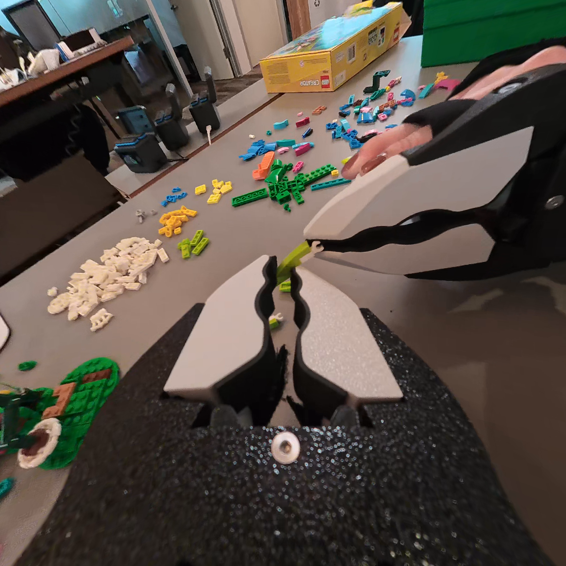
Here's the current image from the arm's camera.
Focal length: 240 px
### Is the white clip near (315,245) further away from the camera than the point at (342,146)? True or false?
false

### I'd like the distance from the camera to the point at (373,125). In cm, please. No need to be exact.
35

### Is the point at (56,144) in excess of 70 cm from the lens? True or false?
true

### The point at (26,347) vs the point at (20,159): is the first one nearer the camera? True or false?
true

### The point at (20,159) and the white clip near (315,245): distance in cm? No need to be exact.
193

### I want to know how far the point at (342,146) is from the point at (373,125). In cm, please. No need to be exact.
6

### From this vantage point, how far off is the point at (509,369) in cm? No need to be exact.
14

